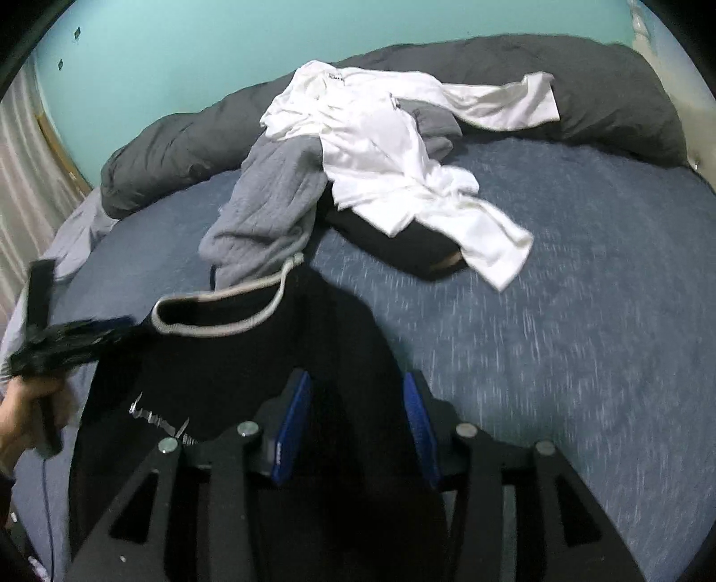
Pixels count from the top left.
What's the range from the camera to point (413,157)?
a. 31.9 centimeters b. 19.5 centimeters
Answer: a
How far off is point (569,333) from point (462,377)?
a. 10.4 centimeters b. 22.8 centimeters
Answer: a
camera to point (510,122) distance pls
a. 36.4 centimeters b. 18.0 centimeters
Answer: a
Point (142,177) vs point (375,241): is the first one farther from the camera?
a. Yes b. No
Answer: a
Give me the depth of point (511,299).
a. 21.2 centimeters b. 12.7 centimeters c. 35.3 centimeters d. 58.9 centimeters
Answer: a
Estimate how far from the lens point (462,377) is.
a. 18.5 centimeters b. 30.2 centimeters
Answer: a
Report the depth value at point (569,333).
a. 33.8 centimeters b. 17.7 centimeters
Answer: b
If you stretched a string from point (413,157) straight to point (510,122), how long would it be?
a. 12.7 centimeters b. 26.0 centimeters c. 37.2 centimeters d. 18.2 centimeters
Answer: b
